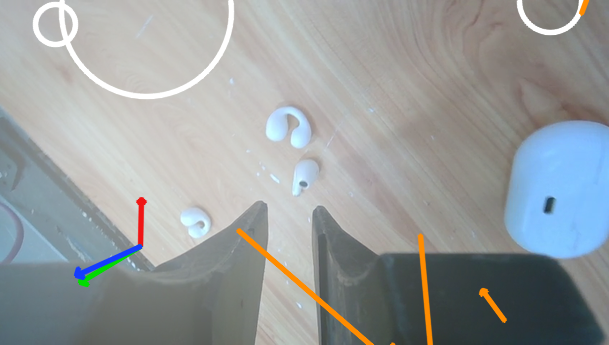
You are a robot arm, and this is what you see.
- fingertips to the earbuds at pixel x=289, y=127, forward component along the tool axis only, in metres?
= 0.061
